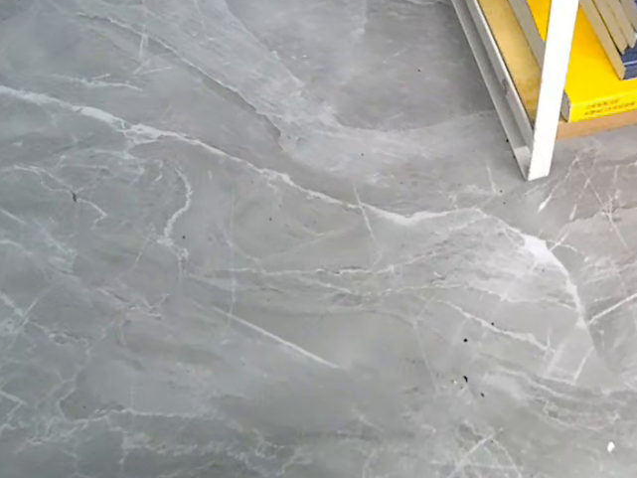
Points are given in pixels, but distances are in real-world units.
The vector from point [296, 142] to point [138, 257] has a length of 91 mm.
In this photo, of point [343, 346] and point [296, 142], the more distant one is point [296, 142].
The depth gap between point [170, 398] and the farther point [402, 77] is 76 mm.
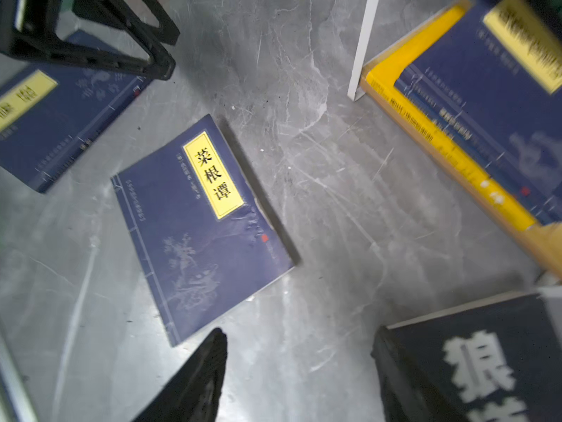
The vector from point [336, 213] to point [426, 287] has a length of 112 mm.
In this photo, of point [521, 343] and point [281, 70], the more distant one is point [281, 70].
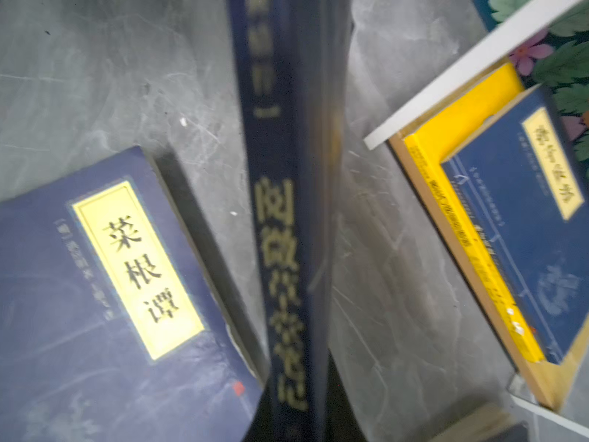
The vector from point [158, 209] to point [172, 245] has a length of 21 mm.
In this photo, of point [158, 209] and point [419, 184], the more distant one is point [419, 184].
